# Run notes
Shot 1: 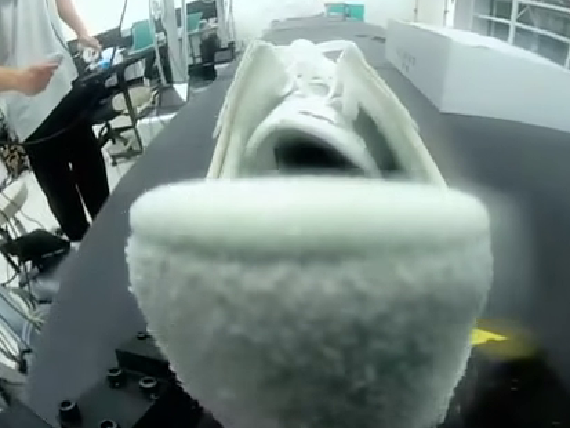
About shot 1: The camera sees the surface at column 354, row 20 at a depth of 2055 millimeters.
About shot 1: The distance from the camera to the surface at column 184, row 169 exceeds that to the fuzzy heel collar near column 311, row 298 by 221 millimeters.
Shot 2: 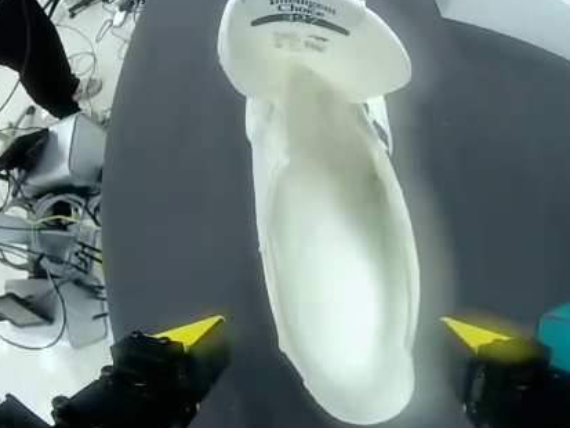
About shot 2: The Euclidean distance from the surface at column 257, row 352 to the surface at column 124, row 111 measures 260 millimeters.
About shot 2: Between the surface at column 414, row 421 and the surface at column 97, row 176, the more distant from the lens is the surface at column 97, row 176.
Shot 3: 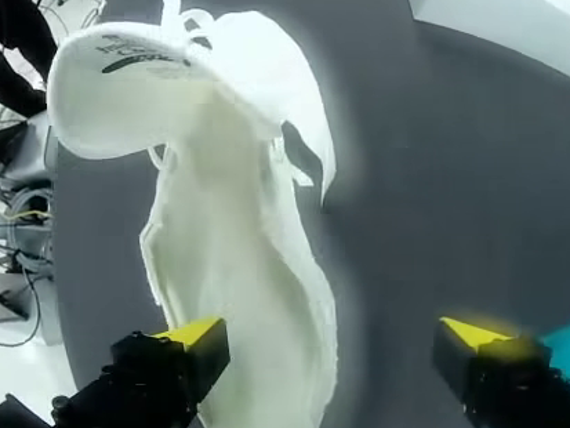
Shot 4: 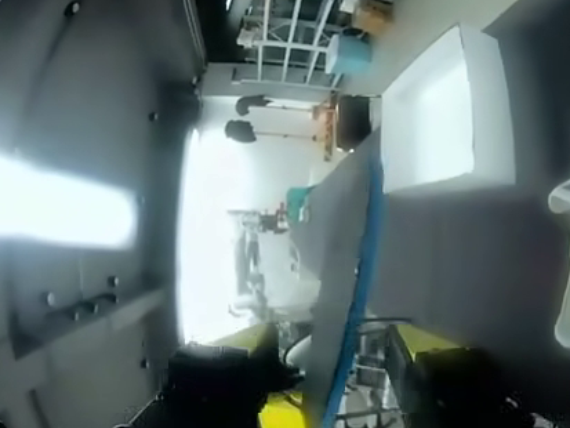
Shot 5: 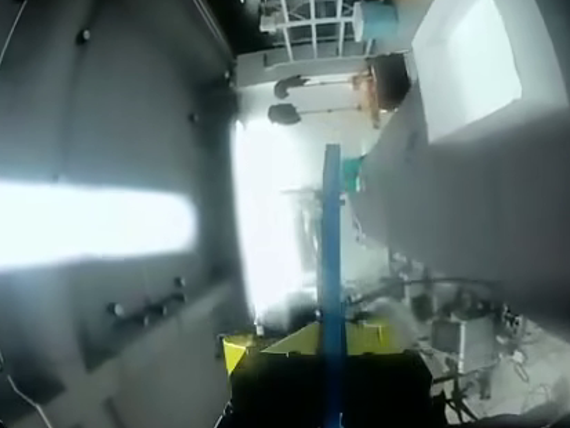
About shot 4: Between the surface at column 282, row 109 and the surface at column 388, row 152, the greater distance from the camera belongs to the surface at column 282, row 109.
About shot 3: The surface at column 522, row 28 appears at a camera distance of 190 millimeters.
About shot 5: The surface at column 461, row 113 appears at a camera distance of 428 millimeters.
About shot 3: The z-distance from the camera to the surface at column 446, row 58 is 227 millimeters.
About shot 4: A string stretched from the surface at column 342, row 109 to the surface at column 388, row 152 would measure 867 millimeters.
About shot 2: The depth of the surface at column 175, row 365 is 72 millimeters.
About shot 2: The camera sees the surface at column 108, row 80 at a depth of 1155 millimeters.
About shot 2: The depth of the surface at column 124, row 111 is 255 millimeters.
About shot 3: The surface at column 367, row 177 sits 214 millimeters from the camera.
